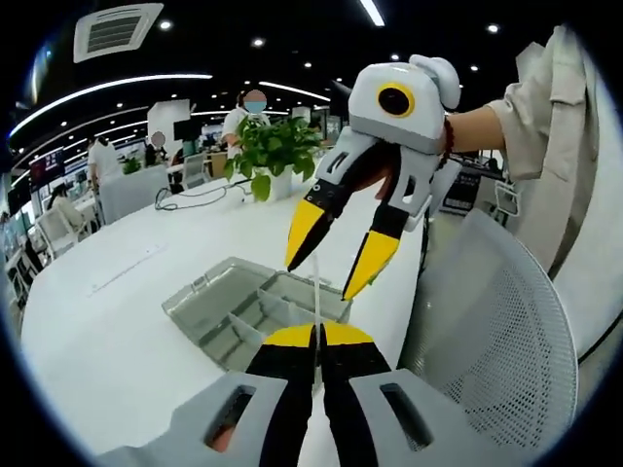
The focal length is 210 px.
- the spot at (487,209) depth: 1.860 m
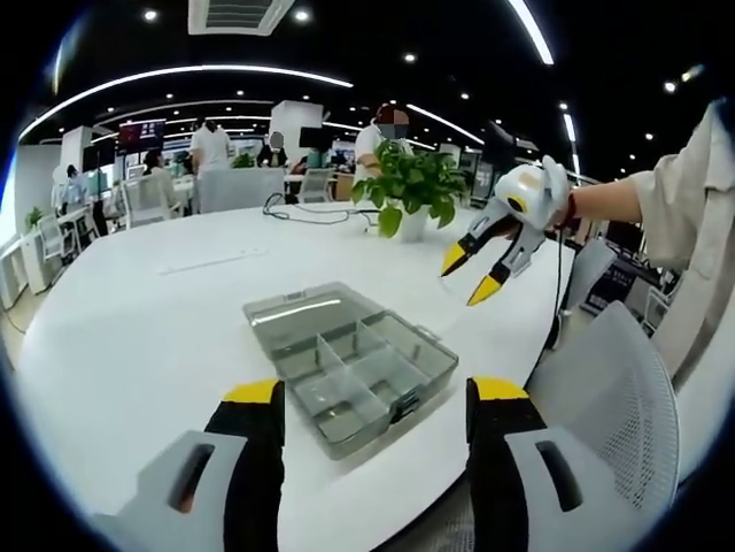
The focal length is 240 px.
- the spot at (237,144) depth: 4.805 m
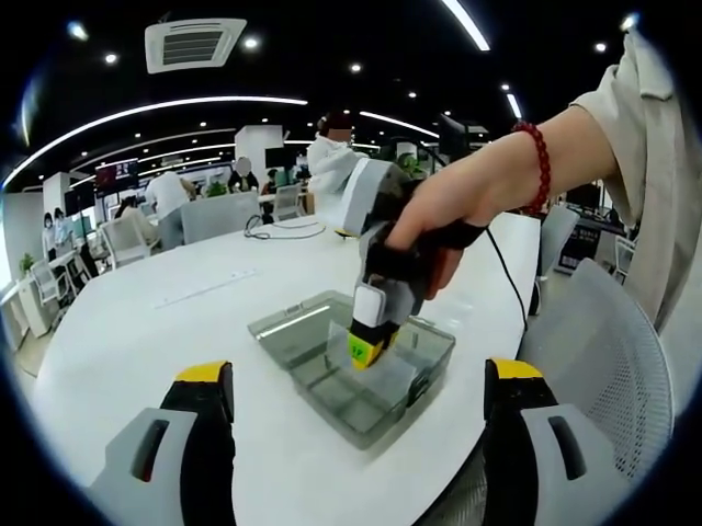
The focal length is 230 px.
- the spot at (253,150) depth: 4.756 m
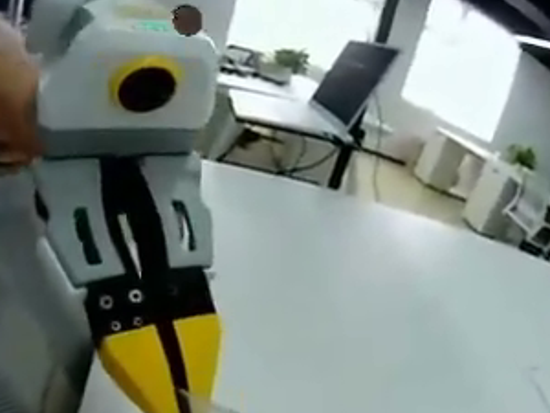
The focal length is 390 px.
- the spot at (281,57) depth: 3.199 m
